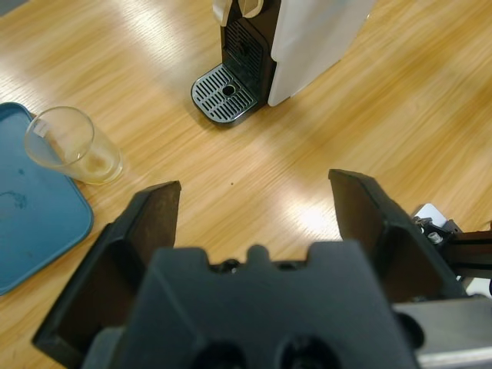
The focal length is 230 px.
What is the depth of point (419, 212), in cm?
34.5
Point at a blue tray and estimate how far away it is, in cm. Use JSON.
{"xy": [47, 217], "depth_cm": 30.1}
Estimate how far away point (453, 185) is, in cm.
37.0
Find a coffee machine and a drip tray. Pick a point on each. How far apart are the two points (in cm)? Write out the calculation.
Coffee machine: pixel (279, 44), depth ≈ 23.8 cm
Drip tray: pixel (219, 95), depth ≈ 33.6 cm
Offset in the image plane ≈ 7.7 cm
Depth offset = 33.6 - 23.8 = 9.8 cm
Distance = √(offset in the image plane² + depth offset²) = √(7.7² + 9.8²) = 12.5 cm
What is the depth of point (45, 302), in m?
0.280
